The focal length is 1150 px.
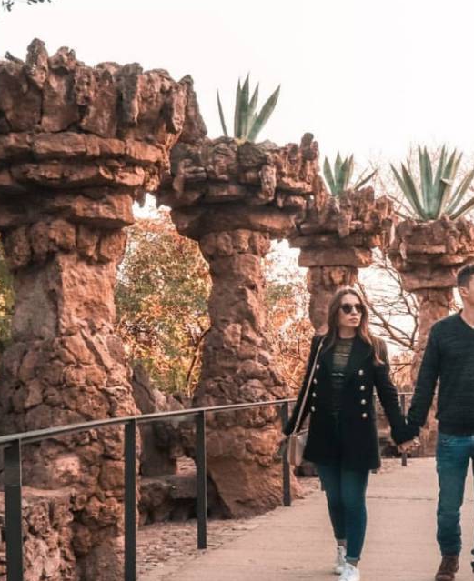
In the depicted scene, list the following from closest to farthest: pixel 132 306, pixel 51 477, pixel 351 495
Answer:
pixel 351 495 → pixel 51 477 → pixel 132 306

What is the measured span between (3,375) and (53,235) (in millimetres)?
1204

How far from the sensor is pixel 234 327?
44.0 feet

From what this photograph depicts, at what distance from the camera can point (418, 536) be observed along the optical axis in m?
8.55

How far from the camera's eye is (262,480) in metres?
13.1

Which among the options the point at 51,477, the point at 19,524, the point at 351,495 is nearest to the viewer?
the point at 19,524

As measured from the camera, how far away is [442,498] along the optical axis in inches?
260

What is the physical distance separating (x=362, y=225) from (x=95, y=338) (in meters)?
7.47

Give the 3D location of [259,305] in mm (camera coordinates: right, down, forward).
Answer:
(270, 182, 13635)

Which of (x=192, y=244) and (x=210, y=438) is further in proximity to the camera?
(x=192, y=244)

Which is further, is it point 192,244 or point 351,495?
point 192,244

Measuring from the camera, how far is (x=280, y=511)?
10410 mm

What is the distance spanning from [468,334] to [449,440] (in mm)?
604

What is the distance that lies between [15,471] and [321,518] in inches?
205

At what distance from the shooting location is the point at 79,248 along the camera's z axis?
9.42 metres

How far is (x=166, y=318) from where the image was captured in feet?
87.8

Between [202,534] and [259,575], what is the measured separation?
111cm

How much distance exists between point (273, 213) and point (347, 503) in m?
6.92

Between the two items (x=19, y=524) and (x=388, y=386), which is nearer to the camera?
(x=19, y=524)

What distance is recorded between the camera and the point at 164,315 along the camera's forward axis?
88.2 ft

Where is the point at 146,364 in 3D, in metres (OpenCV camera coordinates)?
(-2.06, 1.67, 26.43)

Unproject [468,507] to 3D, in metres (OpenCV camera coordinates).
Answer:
(2.09, 1.97, 10.40)

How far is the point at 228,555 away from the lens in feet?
25.8
